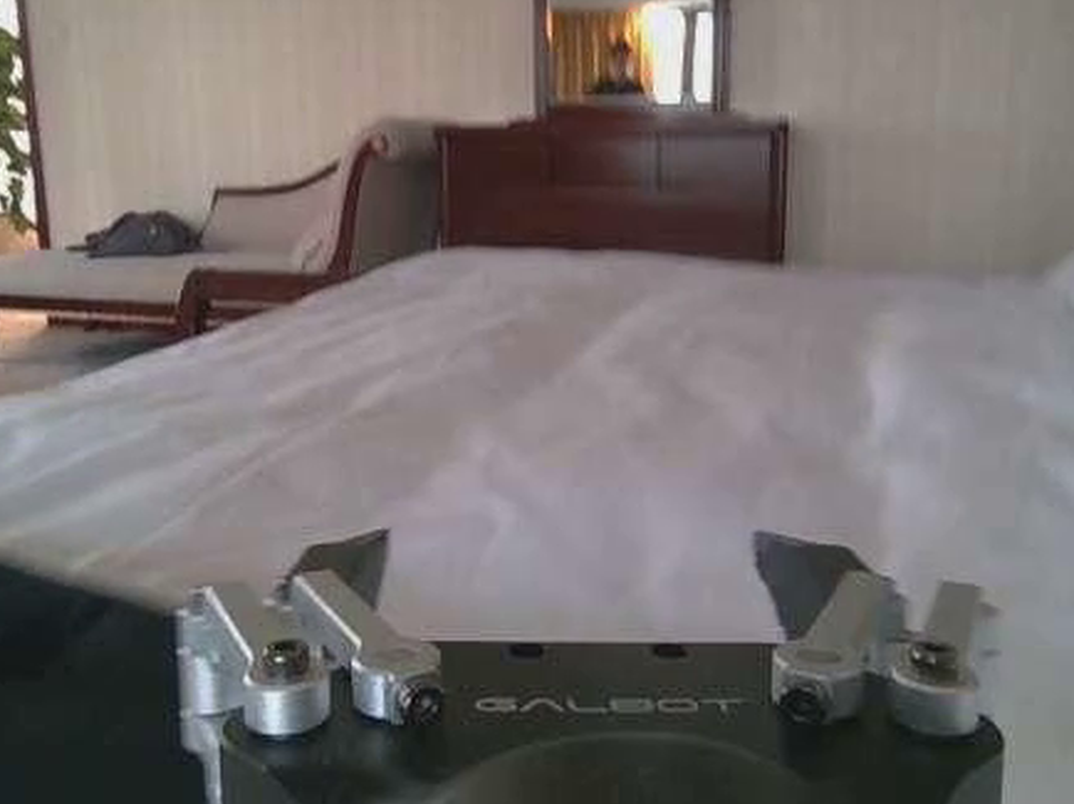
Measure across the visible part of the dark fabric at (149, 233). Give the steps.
Physical size ≈ 44.5 cm
Endpoints: (87, 236), (193, 231)
Size in pixels = √((193 − 87)² + (236 − 231)²) = 106 px
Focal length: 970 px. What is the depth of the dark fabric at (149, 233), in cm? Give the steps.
Distance from the camera = focal length × physical size ÷ size in pixels = 970 × 44.5 ÷ 106 = 407.2 cm
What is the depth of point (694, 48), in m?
3.406
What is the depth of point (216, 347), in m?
1.049
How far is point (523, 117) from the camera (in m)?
3.511
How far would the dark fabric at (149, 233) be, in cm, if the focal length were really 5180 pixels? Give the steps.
Distance from the camera = focal length × physical size ÷ size in pixels = 5180 × 44.5 ÷ 106 = 2174.6 cm
